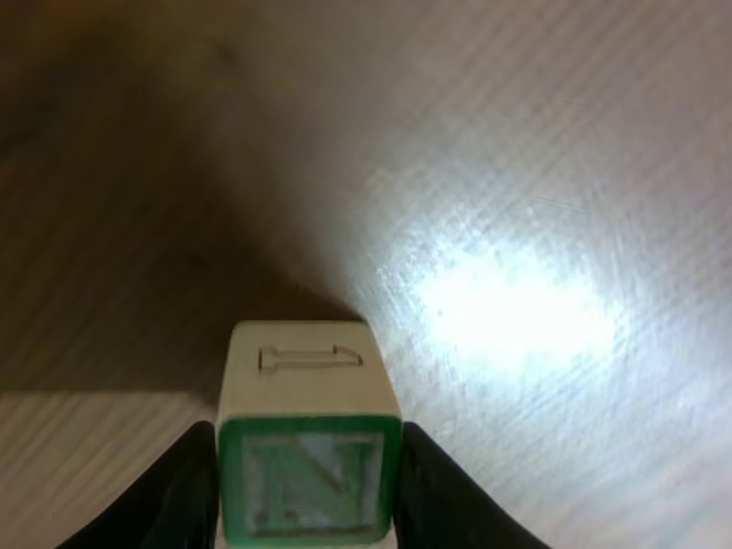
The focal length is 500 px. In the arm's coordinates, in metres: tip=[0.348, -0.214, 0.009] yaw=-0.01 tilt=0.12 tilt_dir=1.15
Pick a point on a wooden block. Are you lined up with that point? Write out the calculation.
Wooden block: pixel (311, 412)
Spot straight below the gripper: (294, 450)
Error right in the picture ≈ 0.002 m
Error up in the picture ≈ 0.017 m
Picture right, in the arm's axes = (cos(yaw), sin(yaw)) = (cos(-0.01), sin(-0.01)) = (1.000, -0.010)
Picture up, in the arm's axes = (-sin(yaw), cos(yaw)) = (0.010, 1.000)
Move = error right · picture right + error up · picture up = 0.002 · (1.000, -0.010) + 0.017 · (0.010, 1.000) = (0.002, 0.017) m
Goal = tip + move = (0.348, -0.214) + (0.002, 0.017) = (0.350, -0.197) m
Length of the move = √(0.002² + 0.017²) = 0.017 m
Lined up (within 0.02 m)? 0.017 < 0.02, so yes
